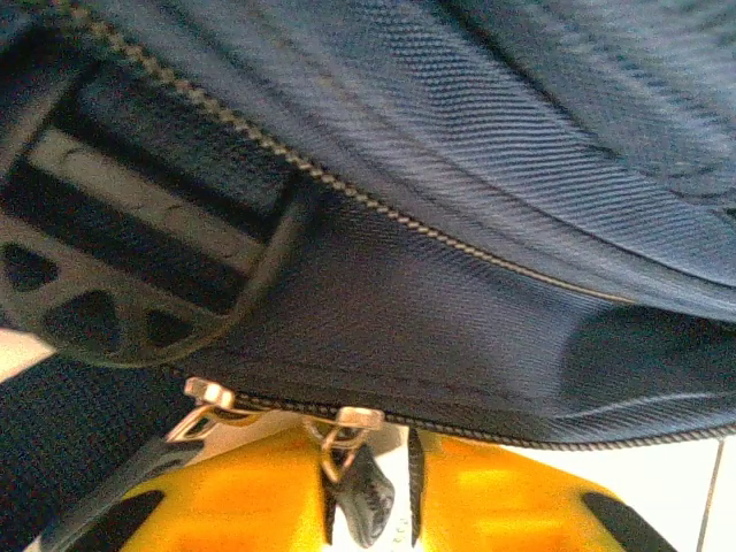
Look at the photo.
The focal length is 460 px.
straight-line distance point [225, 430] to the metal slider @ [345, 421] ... 3.2 centimeters
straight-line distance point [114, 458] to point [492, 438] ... 6.2 centimeters
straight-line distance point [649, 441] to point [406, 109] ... 6.5 centimeters
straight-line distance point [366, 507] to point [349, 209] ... 5.6 centimeters
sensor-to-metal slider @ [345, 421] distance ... 6.4 centimeters
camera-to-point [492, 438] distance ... 6.8 centimeters
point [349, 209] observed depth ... 6.2 centimeters
